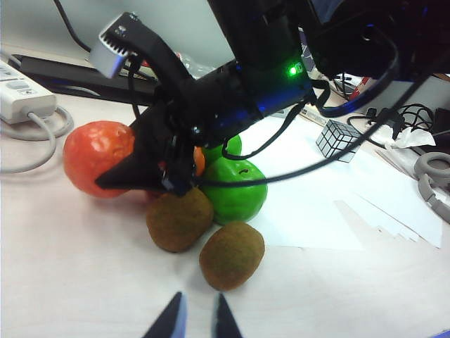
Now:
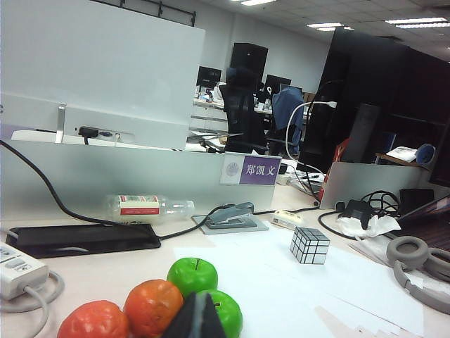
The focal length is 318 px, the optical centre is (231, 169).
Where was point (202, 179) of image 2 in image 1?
hidden
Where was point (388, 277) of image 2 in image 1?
[412, 189]
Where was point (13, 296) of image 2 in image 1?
[16, 121]
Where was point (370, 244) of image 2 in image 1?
[398, 155]
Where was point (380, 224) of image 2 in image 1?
[412, 137]
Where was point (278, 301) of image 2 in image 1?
[299, 187]
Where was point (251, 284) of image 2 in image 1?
[273, 165]
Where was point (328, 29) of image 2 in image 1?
out of view
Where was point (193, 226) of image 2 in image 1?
hidden
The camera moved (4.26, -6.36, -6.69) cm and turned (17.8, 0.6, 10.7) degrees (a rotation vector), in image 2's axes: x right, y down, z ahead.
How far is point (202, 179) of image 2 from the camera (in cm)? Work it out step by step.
Match in image 1: hidden, so can't triangulate
Depth by eye ≈ 80.4 cm
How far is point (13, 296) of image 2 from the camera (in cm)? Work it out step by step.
Match in image 1: (16, 121)
Lens distortion: small
Corrected for the turn = (16, 121) rotated by (-17.8, -0.6, -10.7) degrees = (10, 263)
Shift in y = 263 - 296 = -33 px
Pixels from centre = 263 - 169 = 94 px
Depth = (focal length * move down - pixels from centre * move ahead) / shift = (318 * (-6.36) - 94 * (-6.69)) / (-33) = (-2022.48 - (-628.86)) / (-33) = -1393.62 / (-33) = 42.2 cm
